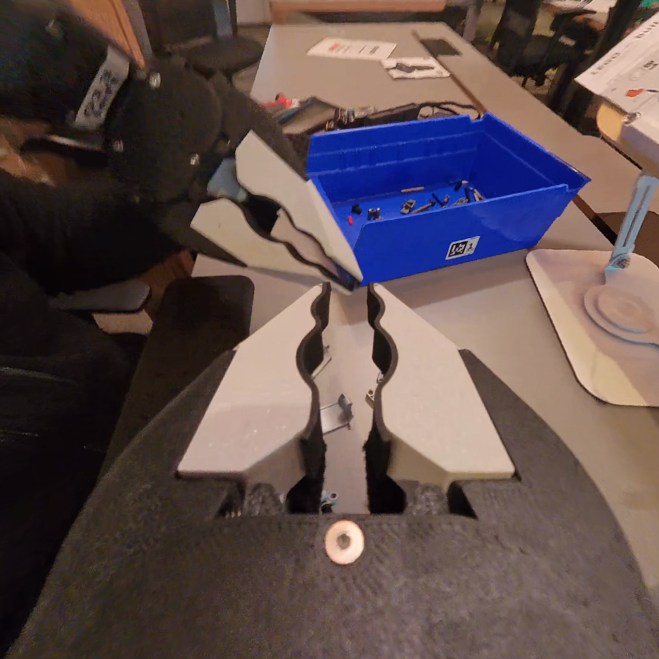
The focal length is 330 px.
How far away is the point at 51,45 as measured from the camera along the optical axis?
11.1cm

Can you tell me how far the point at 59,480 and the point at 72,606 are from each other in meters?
0.263

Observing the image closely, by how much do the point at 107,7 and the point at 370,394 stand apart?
2.219ft

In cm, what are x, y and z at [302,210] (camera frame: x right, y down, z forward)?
(-1.4, -6.9, 18.5)

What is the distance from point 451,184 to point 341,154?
20.4cm

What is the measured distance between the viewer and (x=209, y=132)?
0.577 feet

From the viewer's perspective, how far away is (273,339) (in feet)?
0.326

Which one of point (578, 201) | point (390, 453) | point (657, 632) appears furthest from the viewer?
point (578, 201)

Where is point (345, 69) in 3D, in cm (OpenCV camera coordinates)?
(5.6, -81.4, 98.4)

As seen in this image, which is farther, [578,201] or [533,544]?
[578,201]

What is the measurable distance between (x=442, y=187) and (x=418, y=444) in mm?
558

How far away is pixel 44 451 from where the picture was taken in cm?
24.4

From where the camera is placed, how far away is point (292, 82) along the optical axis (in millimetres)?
911

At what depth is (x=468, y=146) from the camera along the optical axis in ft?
1.634

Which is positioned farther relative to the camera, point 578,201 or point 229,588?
point 578,201

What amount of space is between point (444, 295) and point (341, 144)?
0.260 meters

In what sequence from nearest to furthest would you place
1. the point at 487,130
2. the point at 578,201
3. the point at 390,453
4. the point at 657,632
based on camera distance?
the point at 657,632 → the point at 390,453 → the point at 487,130 → the point at 578,201

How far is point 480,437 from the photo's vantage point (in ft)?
0.226

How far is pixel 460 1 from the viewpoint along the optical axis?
9.833 feet

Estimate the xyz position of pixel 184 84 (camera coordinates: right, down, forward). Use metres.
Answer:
(-0.075, -0.129, 0.171)

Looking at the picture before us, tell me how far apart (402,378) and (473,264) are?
39.3 cm

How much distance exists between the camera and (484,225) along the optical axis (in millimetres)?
367
